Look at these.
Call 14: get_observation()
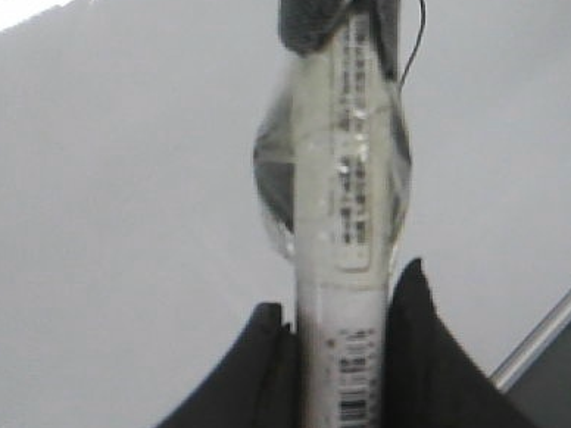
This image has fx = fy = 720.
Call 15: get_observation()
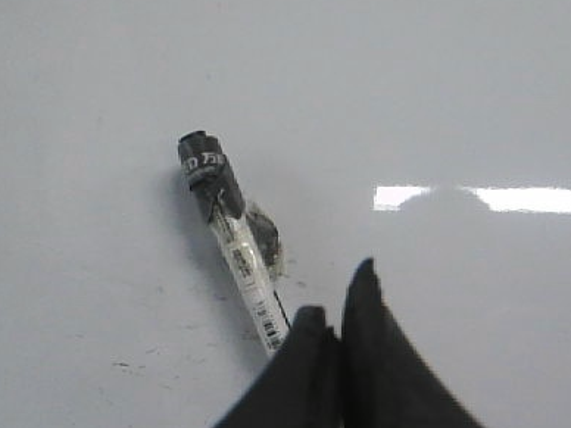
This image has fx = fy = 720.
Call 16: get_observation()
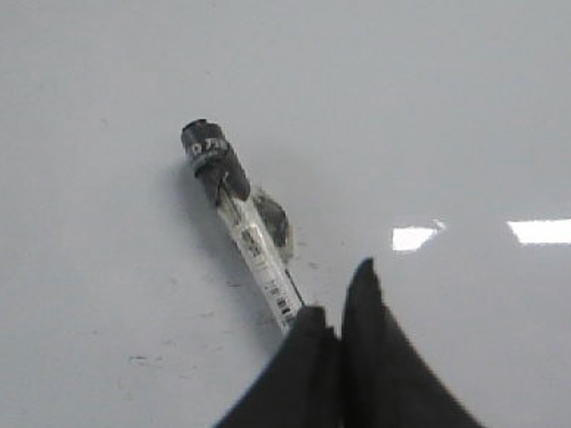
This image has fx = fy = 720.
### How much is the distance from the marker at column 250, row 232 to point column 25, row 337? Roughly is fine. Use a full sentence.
Taking depth into account, the marker at column 250, row 232 and point column 25, row 337 are 121 mm apart.

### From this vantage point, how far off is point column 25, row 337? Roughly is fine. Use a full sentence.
The z-distance from the camera to point column 25, row 337 is 358 mm.

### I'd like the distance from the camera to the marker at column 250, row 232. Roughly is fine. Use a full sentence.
The camera sees the marker at column 250, row 232 at a depth of 328 mm.

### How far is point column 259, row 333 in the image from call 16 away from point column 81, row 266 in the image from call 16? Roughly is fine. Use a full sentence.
Measured in 3D, the distance from point column 259, row 333 in the image from call 16 to point column 81, row 266 in the image from call 16 is 92 mm.

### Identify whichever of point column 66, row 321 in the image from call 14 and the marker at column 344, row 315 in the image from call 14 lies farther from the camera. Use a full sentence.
Between point column 66, row 321 in the image from call 14 and the marker at column 344, row 315 in the image from call 14, the greater distance from the camera belongs to point column 66, row 321 in the image from call 14.

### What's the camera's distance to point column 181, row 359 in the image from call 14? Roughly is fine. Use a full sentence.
Point column 181, row 359 in the image from call 14 has a depth from the camera of 362 mm.

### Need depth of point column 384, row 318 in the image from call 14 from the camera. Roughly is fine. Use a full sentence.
The distance from the camera to point column 384, row 318 in the image from call 14 is 114 mm.

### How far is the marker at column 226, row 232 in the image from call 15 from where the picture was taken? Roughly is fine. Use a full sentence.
The distance from the camera to the marker at column 226, row 232 in the image from call 15 is 329 mm.

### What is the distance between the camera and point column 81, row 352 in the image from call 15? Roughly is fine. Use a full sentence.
From the lens, point column 81, row 352 in the image from call 15 is about 357 mm away.

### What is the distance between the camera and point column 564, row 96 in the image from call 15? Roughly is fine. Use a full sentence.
Looking through the camera, point column 564, row 96 in the image from call 15 is about 353 mm away.

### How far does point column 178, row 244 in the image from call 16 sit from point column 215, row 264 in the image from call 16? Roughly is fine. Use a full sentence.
The distance from point column 215, row 264 in the image from call 16 to point column 178, row 244 in the image from call 16 is 20 mm.

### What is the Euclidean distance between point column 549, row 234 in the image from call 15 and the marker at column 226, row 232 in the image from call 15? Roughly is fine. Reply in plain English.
Straight-line distance, point column 549, row 234 in the image from call 15 to the marker at column 226, row 232 in the image from call 15: 158 mm.

